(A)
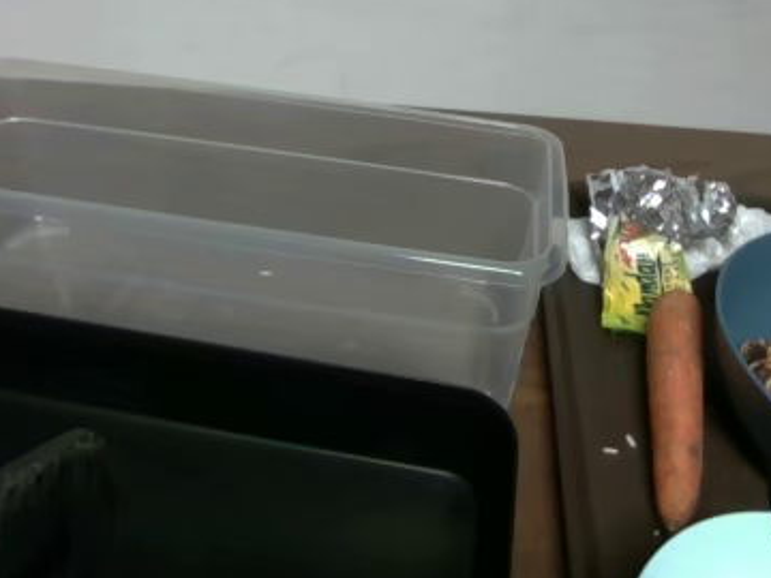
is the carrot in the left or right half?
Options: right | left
right
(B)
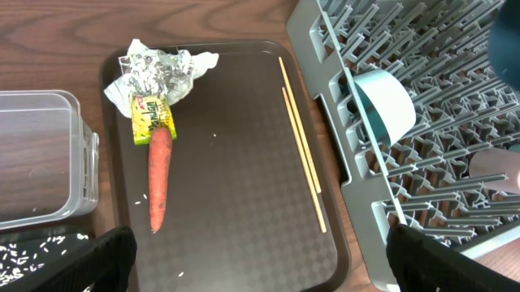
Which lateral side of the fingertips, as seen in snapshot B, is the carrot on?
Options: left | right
left
